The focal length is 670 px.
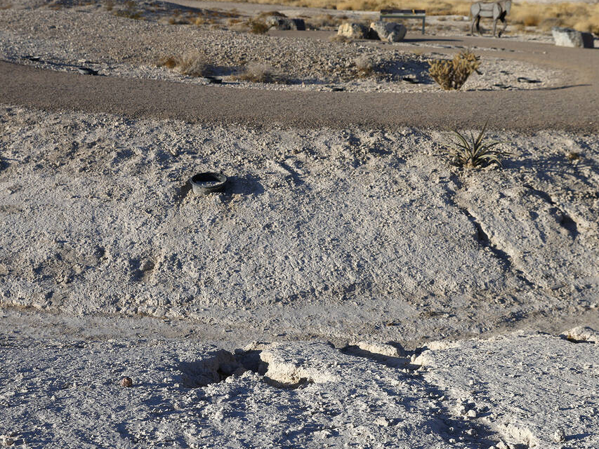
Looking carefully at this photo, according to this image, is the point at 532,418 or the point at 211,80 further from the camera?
the point at 211,80

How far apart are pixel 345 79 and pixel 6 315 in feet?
38.1

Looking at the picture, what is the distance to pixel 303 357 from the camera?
5.68m

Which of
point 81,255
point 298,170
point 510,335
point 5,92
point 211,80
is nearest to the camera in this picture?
point 510,335

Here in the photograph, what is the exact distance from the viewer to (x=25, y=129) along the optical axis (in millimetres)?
10477

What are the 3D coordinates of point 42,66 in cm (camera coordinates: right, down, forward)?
(-604, -370, 1561)

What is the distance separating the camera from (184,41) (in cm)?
1993

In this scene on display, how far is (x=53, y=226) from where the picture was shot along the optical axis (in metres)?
8.48

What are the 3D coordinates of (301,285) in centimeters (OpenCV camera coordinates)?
(2, 72, 778)

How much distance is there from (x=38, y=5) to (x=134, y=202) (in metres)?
28.7

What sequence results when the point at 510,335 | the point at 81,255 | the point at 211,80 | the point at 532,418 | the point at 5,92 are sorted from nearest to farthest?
the point at 532,418 < the point at 510,335 < the point at 81,255 < the point at 5,92 < the point at 211,80

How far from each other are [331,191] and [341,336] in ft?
8.93

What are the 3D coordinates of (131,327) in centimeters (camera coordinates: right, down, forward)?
(-177, 109, 700)

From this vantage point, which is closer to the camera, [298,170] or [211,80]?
[298,170]

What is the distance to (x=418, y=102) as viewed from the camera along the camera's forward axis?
12.5 metres

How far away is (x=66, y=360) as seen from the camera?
18.5ft

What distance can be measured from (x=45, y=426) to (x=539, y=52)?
2130 cm

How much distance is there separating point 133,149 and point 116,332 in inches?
148

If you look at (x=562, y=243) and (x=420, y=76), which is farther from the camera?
(x=420, y=76)

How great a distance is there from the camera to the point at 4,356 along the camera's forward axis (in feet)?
18.7

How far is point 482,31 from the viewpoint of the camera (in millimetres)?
30850

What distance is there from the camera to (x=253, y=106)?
459 inches

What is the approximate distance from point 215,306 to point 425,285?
2.48 meters
